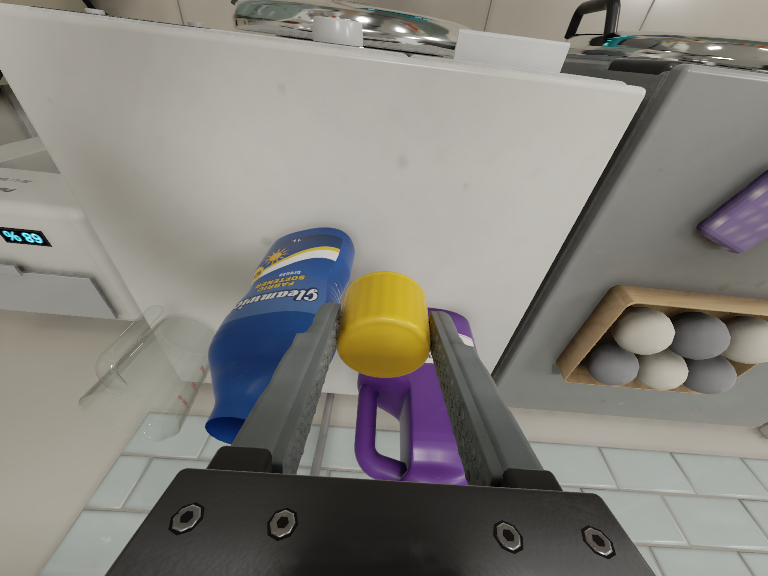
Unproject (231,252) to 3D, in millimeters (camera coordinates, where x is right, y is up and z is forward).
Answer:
(-203, 47, 392)

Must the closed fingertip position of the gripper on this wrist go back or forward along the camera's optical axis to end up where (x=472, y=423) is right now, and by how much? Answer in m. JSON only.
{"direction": "back", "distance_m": 0.081}

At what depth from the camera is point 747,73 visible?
10.22 inches

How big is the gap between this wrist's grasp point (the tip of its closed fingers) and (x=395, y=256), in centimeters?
22.9

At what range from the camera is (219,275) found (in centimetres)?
41.7

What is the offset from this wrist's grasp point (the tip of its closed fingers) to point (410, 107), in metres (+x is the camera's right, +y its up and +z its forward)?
(0.025, 0.191, 0.115)

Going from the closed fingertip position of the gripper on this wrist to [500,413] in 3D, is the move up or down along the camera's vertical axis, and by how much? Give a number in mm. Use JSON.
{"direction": "down", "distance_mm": 20}

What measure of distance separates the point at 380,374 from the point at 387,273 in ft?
0.184

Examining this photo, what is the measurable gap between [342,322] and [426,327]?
0.042m

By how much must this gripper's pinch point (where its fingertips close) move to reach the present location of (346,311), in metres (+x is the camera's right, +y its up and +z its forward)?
(-0.020, 0.006, -0.015)

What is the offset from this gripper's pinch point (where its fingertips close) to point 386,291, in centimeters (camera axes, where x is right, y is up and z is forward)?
(0.1, 1.7, -1.8)

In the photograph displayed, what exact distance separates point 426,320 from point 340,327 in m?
0.045

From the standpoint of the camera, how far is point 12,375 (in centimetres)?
59.9

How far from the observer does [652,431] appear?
0.642 m

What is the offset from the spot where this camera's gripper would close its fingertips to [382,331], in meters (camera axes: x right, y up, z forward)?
(-0.001, -0.002, -0.026)

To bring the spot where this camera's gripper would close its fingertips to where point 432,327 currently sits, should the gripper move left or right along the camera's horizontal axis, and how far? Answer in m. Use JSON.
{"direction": "right", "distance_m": 0.025}

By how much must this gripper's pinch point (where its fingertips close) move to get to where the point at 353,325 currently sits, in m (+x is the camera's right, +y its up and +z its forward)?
(-0.015, 0.001, -0.028)

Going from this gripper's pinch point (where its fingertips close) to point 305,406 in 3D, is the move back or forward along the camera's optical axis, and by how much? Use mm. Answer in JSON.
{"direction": "back", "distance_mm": 78}

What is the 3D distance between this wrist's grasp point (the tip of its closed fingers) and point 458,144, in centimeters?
22.5

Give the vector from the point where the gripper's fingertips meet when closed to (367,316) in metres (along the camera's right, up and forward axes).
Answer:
(-0.008, 0.005, -0.030)
